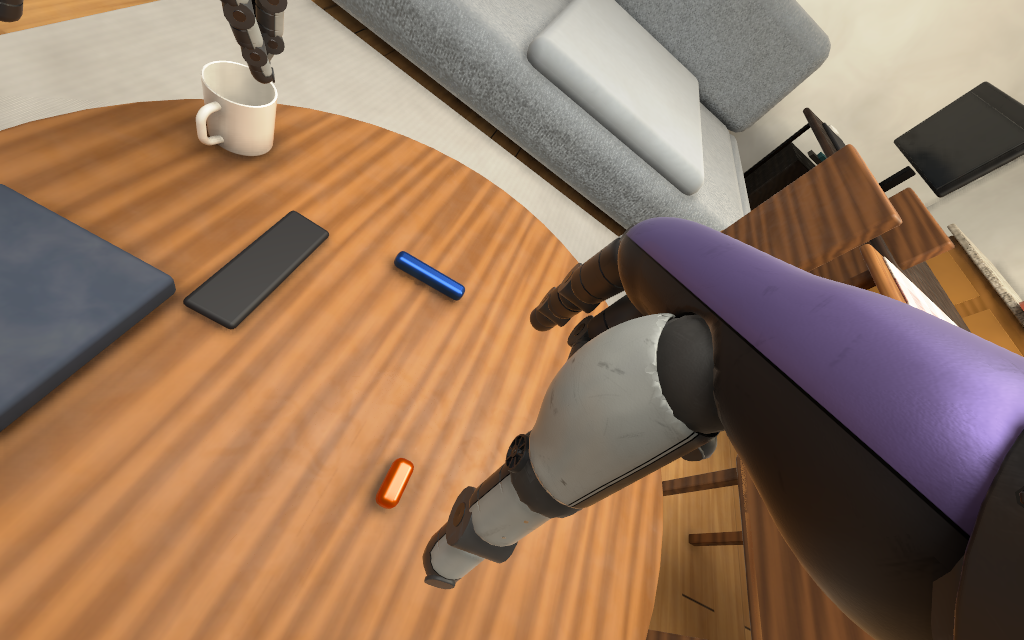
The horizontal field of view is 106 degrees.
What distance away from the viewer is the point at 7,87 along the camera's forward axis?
87.4cm

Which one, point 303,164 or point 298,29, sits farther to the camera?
point 298,29

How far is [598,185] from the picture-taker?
173.9cm

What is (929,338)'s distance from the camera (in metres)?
0.079

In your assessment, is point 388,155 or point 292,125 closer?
point 292,125

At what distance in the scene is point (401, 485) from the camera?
480 mm

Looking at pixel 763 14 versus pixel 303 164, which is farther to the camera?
pixel 763 14

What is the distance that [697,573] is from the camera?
1.250m

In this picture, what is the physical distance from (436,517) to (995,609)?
53.1 centimetres

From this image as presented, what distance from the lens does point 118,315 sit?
0.410 m

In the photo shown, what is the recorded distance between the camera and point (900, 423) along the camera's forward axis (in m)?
0.069

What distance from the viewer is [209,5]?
1.287 metres

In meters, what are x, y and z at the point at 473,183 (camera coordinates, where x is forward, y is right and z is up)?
(0.868, -0.086, 0.306)

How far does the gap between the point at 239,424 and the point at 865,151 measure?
13.380ft

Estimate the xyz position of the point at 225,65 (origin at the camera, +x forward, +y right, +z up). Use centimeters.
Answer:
(56.1, -41.5, 36.9)

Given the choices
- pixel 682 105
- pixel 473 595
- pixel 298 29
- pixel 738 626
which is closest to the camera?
pixel 473 595

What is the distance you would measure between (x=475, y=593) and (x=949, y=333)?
55.3 centimetres

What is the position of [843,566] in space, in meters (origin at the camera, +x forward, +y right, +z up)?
(0.076, 0.065, -0.049)

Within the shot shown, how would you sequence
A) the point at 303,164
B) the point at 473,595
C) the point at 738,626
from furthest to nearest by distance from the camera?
1. the point at 738,626
2. the point at 303,164
3. the point at 473,595

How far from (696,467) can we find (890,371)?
1638 mm

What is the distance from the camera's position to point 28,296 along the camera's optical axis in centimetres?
38.1

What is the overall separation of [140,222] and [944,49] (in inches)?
157.68

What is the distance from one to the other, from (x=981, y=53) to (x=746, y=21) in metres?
1.522
